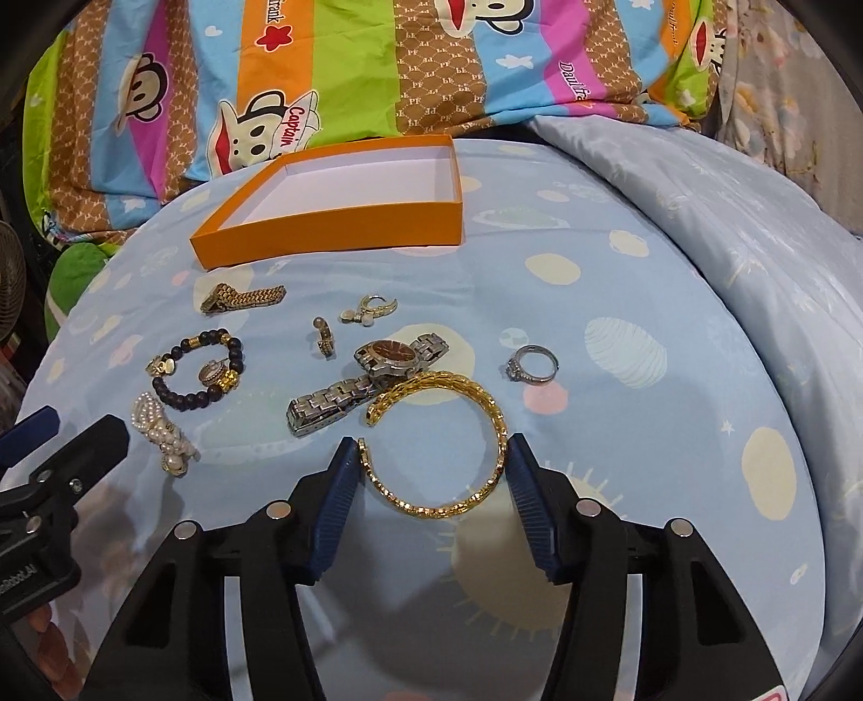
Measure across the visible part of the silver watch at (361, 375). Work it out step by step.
True size ≈ 7.7 cm
Endpoints: (287, 419), (434, 333)
Size in the image = √((434 - 287)² + (419 - 333)²) = 170 px
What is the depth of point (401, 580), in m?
0.10
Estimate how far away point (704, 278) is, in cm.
19.3
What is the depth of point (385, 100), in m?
0.41
